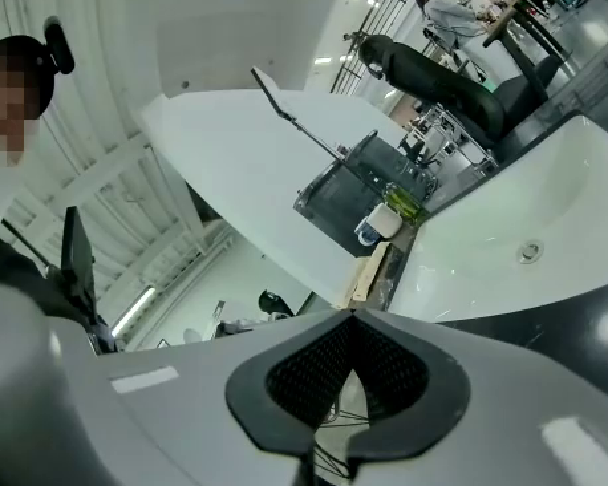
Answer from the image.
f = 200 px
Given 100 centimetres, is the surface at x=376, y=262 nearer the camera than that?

yes

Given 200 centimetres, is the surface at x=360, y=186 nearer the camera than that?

yes

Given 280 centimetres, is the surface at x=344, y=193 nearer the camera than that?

yes

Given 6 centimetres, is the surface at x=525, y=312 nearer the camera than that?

no

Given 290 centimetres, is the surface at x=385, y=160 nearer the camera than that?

yes

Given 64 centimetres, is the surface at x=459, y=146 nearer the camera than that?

yes

